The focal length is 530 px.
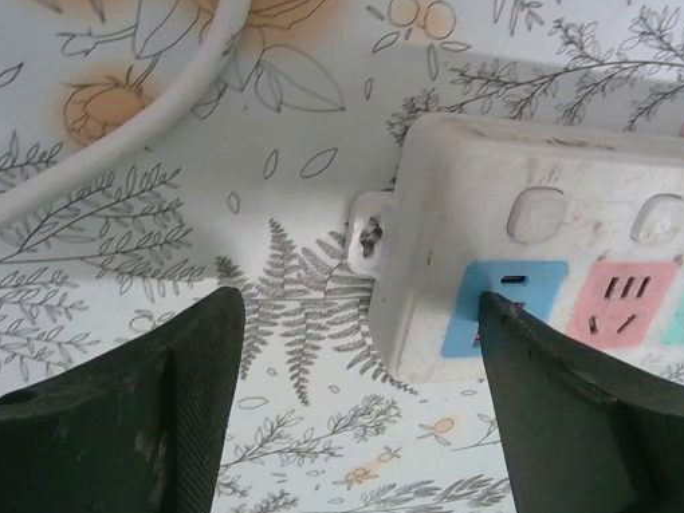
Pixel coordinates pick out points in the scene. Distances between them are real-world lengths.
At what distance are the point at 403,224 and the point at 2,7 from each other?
0.108 metres

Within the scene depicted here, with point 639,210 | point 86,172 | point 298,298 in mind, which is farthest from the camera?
point 298,298

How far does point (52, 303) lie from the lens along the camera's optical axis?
0.153 metres

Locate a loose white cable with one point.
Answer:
(199, 72)

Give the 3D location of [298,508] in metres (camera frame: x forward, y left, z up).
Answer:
(0.229, 0.019, -0.108)

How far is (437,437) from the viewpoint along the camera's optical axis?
0.226 metres

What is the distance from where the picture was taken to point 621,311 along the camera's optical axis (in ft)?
0.542

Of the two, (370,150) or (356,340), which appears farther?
(356,340)

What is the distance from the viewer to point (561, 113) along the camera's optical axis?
159mm

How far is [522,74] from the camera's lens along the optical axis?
0.489ft

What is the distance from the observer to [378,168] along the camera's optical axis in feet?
0.505

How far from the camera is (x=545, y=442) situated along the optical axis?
0.311 feet

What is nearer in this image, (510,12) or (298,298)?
(510,12)

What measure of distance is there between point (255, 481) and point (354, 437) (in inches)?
1.69

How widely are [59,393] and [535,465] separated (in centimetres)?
8.3

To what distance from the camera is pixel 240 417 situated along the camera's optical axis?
19.3cm

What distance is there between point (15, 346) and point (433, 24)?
5.94 inches

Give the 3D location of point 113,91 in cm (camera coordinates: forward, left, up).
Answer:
(12.7, 5.6, 4.0)
